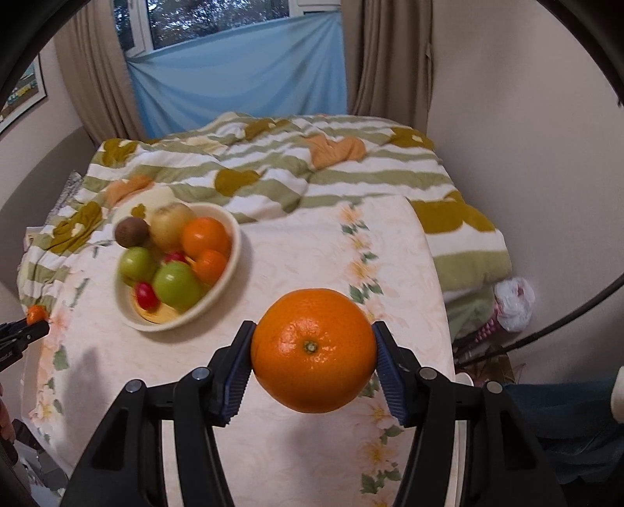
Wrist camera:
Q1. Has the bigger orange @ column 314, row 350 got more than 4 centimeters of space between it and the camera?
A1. yes

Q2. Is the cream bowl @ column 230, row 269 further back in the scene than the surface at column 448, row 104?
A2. no

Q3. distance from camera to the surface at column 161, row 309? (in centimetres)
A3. 24.9 centimeters

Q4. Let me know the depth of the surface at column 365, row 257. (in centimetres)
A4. 28.6 centimeters

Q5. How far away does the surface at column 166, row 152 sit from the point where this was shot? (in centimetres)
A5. 74.6 centimeters

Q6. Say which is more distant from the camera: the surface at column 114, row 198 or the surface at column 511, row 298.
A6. the surface at column 114, row 198

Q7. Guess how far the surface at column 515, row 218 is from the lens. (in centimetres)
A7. 52.5 centimeters

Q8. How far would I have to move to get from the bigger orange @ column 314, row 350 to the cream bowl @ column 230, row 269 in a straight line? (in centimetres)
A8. 18.1 centimeters

